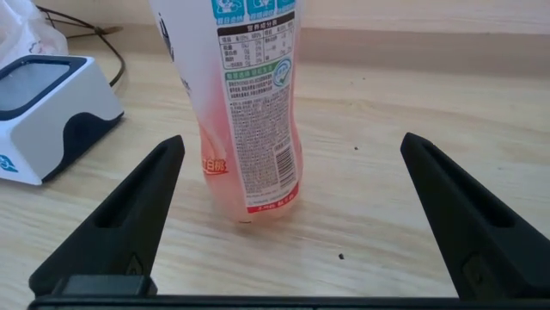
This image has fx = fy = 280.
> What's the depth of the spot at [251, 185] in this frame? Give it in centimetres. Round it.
16
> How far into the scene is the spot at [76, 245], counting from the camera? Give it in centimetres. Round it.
7
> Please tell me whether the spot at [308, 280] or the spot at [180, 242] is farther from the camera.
spot at [180, 242]
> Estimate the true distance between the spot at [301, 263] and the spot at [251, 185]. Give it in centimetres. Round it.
6
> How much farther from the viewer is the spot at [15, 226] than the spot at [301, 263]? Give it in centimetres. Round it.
4
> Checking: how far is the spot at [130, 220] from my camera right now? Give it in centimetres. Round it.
8
